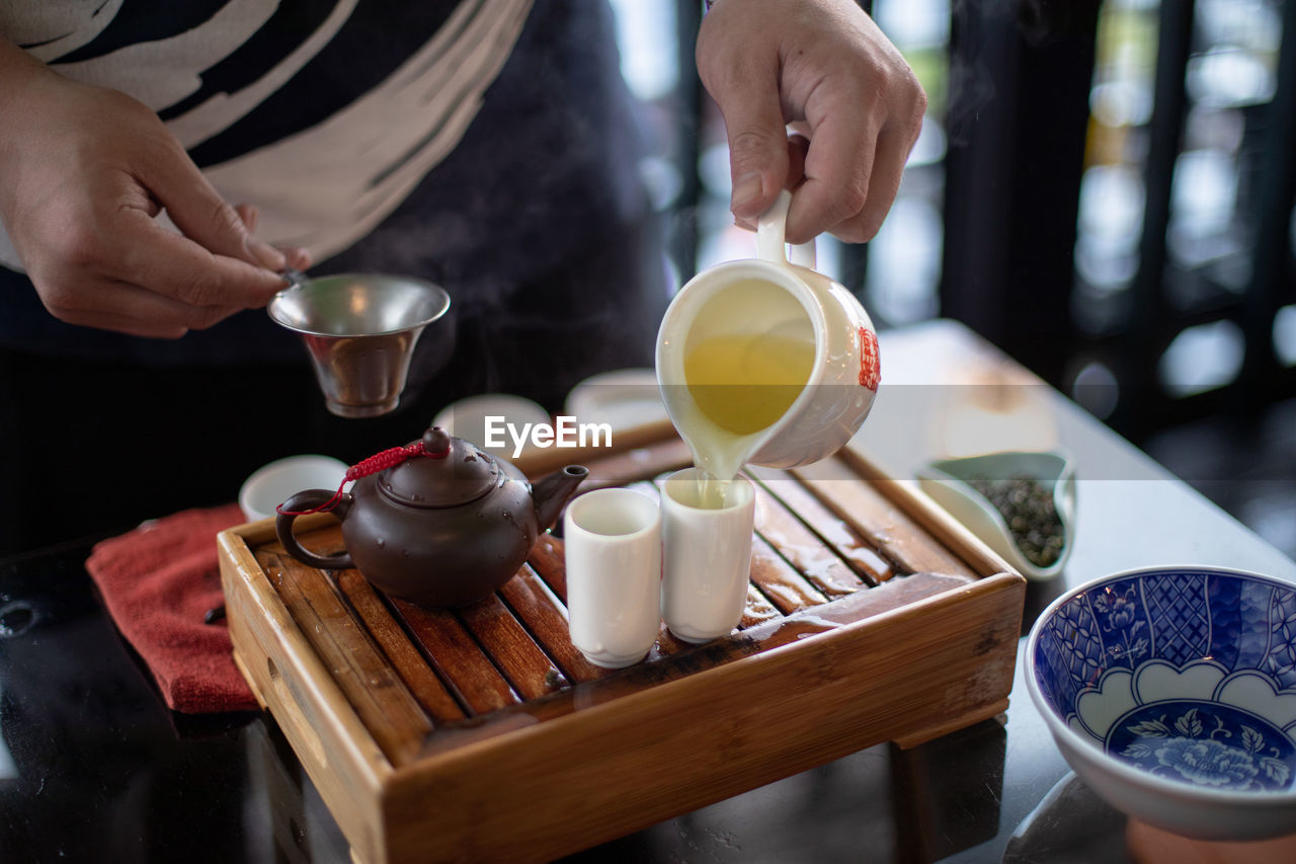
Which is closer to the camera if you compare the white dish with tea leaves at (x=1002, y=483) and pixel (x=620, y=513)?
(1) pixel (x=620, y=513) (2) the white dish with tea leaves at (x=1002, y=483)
1
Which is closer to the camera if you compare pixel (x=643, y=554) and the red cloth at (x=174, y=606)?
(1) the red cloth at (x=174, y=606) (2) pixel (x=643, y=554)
2
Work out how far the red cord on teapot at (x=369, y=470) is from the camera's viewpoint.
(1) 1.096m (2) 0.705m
2
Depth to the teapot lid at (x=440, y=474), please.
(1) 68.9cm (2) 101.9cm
1
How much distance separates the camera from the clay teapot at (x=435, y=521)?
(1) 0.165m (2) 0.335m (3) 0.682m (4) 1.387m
3
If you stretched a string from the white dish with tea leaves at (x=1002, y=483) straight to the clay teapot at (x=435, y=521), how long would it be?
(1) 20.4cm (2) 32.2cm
2
